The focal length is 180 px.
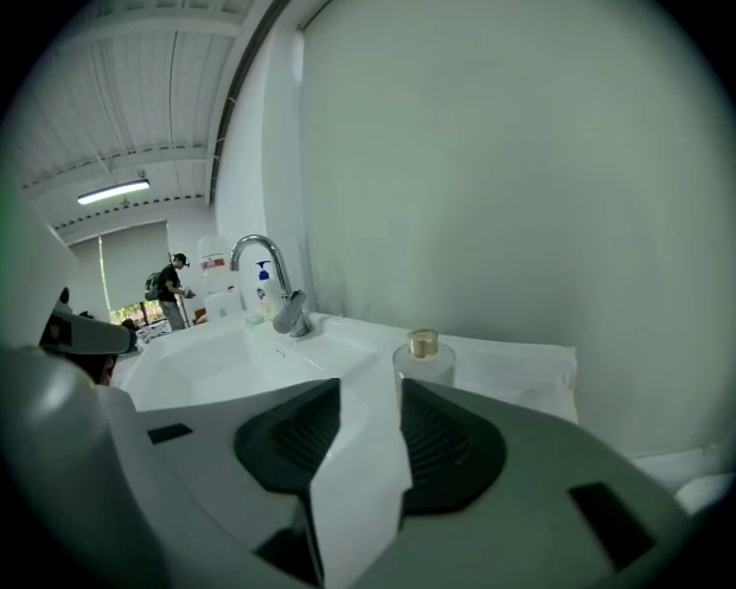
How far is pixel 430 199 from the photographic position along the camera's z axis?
33.9 cm

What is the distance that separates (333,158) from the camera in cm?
49.9

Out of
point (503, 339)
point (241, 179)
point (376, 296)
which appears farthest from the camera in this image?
point (241, 179)

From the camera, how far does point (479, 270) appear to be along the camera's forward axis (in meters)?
0.307

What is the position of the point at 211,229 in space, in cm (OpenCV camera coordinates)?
(-269.1, -111.6, 240.9)

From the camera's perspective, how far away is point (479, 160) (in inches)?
10.04

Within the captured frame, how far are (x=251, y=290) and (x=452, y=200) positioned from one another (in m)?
1.090

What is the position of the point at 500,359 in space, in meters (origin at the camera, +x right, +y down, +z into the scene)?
(0.174, 0.086, 0.196)

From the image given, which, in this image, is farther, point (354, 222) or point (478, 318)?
point (354, 222)

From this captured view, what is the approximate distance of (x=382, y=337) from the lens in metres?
0.314

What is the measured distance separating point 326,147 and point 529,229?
0.642 m

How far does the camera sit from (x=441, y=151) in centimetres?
29.5

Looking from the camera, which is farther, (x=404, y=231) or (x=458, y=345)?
(x=404, y=231)

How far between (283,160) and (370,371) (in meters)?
0.818

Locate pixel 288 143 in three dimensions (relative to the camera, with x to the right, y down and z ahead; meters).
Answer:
(-0.337, -0.637, 0.589)

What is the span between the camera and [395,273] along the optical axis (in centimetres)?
43.8

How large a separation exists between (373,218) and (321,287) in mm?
341

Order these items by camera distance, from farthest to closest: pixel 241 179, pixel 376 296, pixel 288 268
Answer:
pixel 241 179 > pixel 288 268 > pixel 376 296

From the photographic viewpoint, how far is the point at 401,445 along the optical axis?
6.07 inches

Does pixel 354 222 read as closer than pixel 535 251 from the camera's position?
No

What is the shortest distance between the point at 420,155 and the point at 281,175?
0.558 metres

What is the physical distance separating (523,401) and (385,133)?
0.592 meters

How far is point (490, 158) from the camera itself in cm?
24.1
